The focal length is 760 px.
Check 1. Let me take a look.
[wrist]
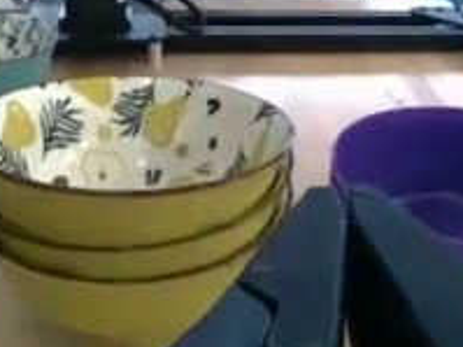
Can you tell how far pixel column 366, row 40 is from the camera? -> ~713 mm
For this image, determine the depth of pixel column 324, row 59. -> ~688 mm
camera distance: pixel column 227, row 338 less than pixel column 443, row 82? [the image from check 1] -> Yep
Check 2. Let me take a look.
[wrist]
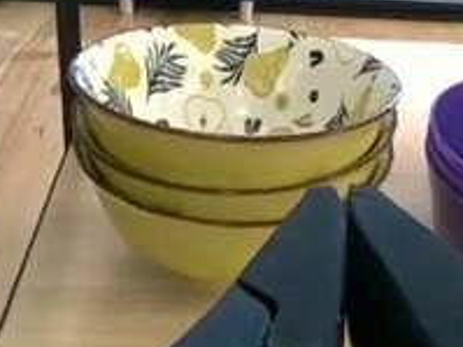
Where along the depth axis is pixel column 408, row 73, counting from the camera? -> ~572 mm
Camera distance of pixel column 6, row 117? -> ~489 mm
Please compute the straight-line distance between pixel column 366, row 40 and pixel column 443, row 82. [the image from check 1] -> ~105 mm
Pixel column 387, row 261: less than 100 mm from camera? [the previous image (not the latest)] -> Yep
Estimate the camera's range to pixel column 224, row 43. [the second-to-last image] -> ~698 mm
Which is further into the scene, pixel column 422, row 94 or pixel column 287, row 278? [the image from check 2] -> Pixel column 422, row 94
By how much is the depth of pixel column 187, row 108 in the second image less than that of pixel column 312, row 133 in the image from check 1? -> 209 mm
